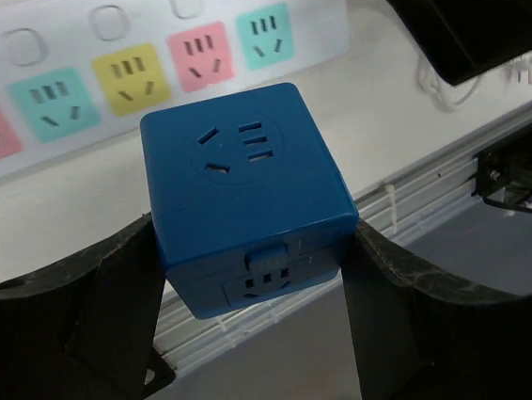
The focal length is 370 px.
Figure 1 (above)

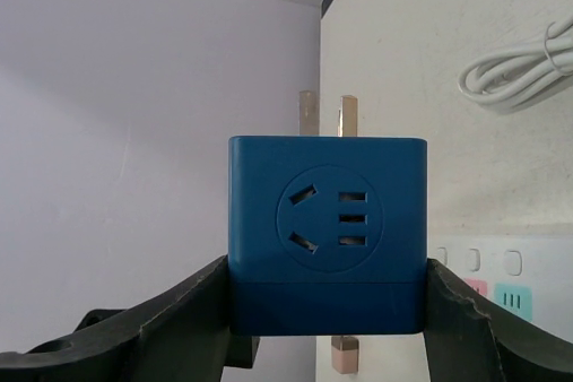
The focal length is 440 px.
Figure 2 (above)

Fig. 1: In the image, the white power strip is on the left.
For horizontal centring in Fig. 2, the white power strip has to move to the left.
